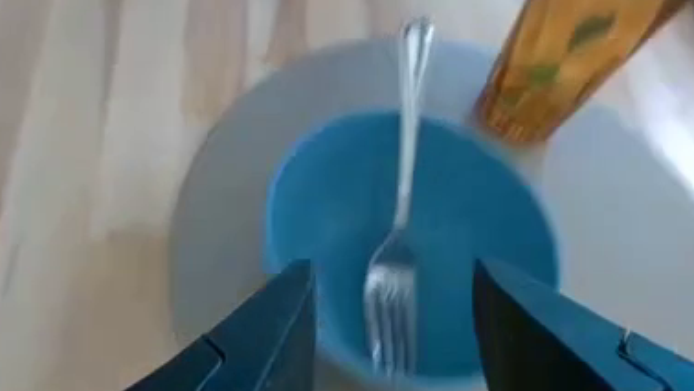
What's nearer the camera in this picture, the spot at column 285, row 48 or the spot at column 54, row 239? the spot at column 54, row 239
Give me the difference in range between the spot at column 401, row 26 and the spot at column 285, row 279, the first being farther. (in millimeters) about 381 millimetres
Give me the range from the camera to the spot at column 140, row 290. (in millimeters) about 318 millimetres
Estimate the camera's range to the spot at column 448, row 371. (in millimeters) about 299 millimetres
The spot at column 329, row 116 — depth (millimeters)? about 410 millimetres
I'd like to know the distance between the spot at column 401, row 26 and the spot at column 285, row 279. (in millimeters) about 412 millimetres
